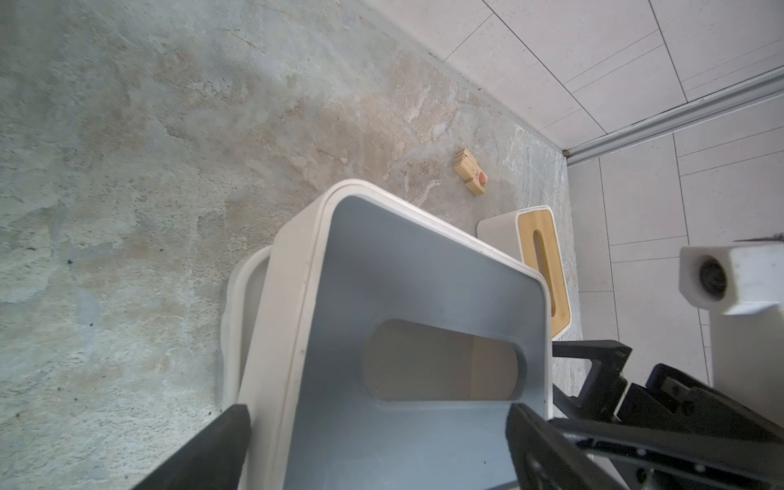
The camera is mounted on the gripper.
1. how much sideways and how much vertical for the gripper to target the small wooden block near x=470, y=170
right: 12.6cm; up: 1.7cm
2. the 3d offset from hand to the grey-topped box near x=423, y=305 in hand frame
right: 1.9cm; up: 1.6cm; forward: 3.7cm
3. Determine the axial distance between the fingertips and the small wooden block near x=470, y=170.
33.1cm
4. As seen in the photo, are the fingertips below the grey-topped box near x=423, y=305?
yes
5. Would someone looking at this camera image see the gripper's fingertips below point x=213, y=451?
no
